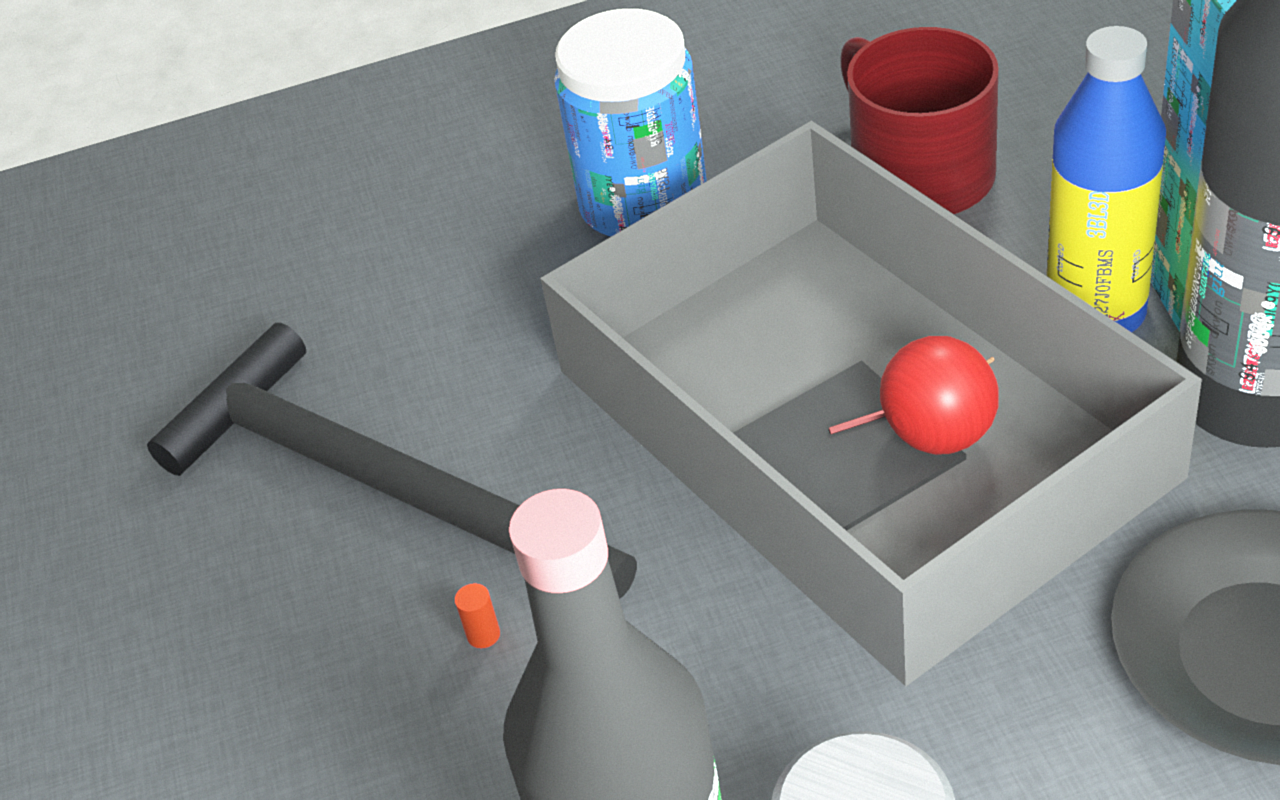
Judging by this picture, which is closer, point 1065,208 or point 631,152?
point 1065,208

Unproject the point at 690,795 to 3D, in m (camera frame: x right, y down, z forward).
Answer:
(0.019, 0.145, 0.659)

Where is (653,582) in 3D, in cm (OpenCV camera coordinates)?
(0.7, 9.6, 94.6)

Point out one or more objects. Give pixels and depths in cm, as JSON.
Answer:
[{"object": "bottle", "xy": [1107, 181], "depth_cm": 94.4}, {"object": "jar", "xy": [628, 116], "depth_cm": 106.1}]

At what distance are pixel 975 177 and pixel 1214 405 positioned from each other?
9.05 inches

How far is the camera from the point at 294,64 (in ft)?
8.171

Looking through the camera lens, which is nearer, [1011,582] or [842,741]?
[842,741]

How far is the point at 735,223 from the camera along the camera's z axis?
1.080 m

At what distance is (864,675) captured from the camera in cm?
88.9

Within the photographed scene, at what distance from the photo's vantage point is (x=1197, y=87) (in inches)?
36.14

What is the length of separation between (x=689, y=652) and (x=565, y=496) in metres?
0.338

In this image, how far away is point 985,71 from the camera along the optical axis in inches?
43.68

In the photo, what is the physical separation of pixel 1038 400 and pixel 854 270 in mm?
152

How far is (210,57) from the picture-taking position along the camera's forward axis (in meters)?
2.529

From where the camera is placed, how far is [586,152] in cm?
109.2

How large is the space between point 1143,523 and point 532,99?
0.543 m

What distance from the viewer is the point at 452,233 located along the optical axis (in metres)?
1.166

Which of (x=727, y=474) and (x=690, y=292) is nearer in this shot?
(x=727, y=474)
